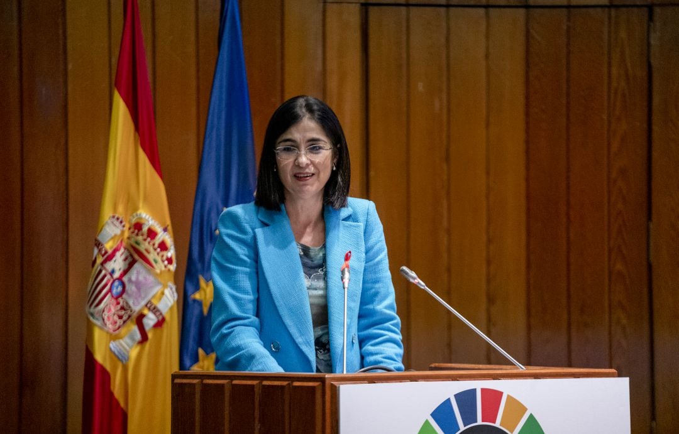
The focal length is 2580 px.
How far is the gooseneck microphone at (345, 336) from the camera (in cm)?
568.8
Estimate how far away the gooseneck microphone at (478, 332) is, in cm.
565.3
